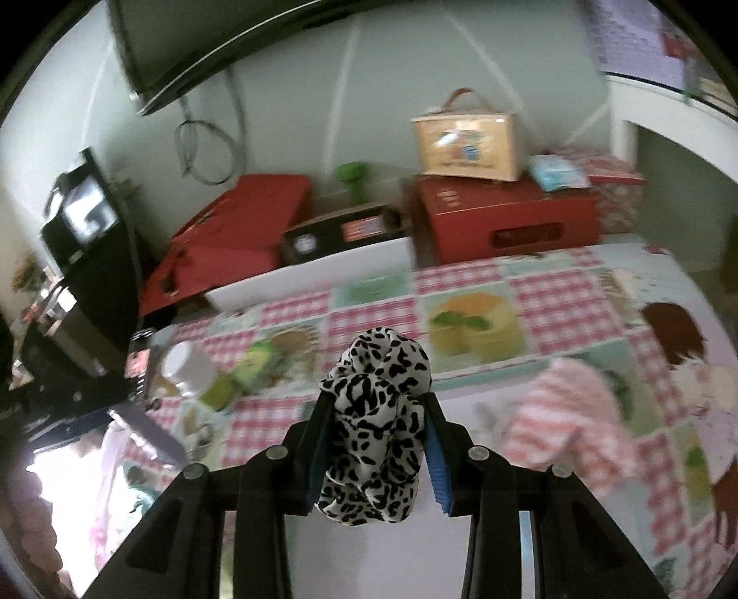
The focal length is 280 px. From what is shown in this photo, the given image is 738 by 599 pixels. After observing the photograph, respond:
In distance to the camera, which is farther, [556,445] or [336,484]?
[556,445]

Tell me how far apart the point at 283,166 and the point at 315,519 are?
0.707 metres

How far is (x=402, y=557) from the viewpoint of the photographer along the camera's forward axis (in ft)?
0.555

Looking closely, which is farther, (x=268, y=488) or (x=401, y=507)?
(x=401, y=507)

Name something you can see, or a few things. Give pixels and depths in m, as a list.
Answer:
- pink striped cloth (568, 415): 0.158 m
- bunched leopard-print cloth (376, 429): 0.098 m

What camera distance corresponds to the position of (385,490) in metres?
0.097

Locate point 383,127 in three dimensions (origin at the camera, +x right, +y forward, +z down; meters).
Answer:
(0.021, 0.527, -0.446)

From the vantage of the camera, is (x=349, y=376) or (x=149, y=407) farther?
(x=149, y=407)

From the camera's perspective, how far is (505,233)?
0.419 m

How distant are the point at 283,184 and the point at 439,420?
623 mm

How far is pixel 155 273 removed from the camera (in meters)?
0.592

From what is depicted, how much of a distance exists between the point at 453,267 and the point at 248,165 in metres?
0.573

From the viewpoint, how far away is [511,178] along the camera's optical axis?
420mm

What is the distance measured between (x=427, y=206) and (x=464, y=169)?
0.423ft

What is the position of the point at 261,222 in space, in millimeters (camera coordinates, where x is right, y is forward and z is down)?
(-207, 471, -189)

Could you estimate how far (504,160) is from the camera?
405mm

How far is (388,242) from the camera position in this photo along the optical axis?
1.357 feet

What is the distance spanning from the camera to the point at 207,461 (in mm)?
279
